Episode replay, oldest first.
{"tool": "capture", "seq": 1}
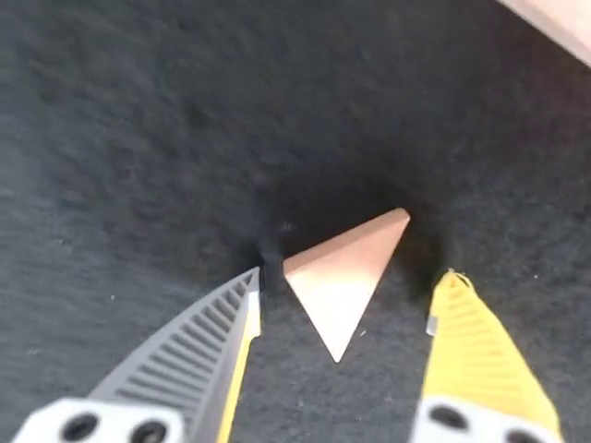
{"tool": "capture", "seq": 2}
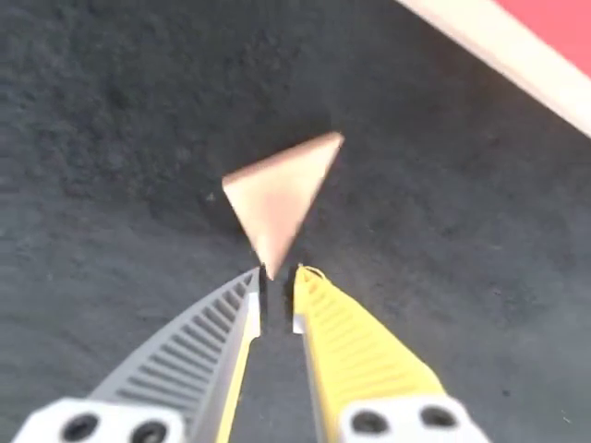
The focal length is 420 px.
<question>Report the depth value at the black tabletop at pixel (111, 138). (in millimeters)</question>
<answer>107 mm.</answer>
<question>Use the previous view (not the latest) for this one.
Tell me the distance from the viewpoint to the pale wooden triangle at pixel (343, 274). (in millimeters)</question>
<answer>113 mm.</answer>
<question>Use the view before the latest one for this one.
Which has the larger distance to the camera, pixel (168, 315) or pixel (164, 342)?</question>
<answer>Pixel (168, 315).</answer>
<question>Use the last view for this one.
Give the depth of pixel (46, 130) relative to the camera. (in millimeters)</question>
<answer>103 mm.</answer>
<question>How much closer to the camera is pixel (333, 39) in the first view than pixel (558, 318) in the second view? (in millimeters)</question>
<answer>82 mm.</answer>
